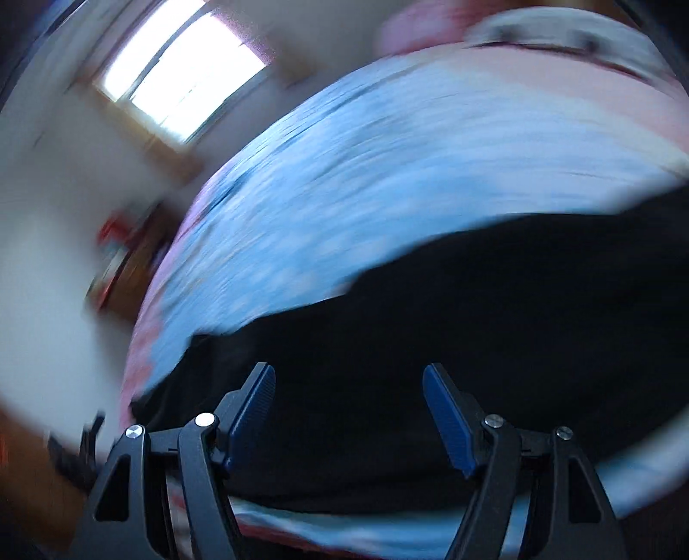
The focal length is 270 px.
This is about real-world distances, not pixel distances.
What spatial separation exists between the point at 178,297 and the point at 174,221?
2227mm

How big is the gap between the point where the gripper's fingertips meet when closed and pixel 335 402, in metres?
0.08

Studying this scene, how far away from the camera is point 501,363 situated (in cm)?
13.4

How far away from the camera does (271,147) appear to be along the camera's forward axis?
81.7 centimetres

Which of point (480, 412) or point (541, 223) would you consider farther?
point (541, 223)

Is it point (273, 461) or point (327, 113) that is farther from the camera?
point (327, 113)

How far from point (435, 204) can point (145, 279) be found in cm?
225.3

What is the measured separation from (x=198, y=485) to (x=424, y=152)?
1.236 feet

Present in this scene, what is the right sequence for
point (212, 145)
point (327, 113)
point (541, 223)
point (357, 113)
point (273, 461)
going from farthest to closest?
1. point (212, 145)
2. point (327, 113)
3. point (357, 113)
4. point (273, 461)
5. point (541, 223)

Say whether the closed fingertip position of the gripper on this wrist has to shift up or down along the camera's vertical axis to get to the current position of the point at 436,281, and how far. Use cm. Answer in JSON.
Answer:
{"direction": "up", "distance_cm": 4.7}

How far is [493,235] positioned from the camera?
0.570 ft

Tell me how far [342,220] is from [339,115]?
0.48 m

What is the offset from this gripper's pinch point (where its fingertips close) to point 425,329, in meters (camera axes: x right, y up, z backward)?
(0.054, 0.013, -0.049)

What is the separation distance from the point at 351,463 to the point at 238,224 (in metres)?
0.55

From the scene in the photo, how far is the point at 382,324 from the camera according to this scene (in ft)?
0.66

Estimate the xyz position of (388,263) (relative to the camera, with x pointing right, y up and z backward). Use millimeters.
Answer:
(37, 29, -232)

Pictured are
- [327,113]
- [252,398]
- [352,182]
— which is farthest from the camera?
[327,113]

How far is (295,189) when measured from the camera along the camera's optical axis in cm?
46.4

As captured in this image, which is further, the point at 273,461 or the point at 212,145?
the point at 212,145

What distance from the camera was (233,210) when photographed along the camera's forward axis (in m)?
0.65

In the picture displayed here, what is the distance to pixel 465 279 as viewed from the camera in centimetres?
17.5

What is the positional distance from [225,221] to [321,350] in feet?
1.87

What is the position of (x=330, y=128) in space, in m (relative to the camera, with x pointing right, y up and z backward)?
(-0.042, 0.414, -0.560)

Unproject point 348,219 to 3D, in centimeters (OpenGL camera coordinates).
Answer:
(0.1, 9.4, -31.8)

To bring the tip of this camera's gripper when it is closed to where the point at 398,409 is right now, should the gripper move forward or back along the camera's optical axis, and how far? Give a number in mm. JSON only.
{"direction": "forward", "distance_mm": 35}

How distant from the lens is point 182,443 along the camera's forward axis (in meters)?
0.06

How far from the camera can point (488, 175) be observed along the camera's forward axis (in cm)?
20.4
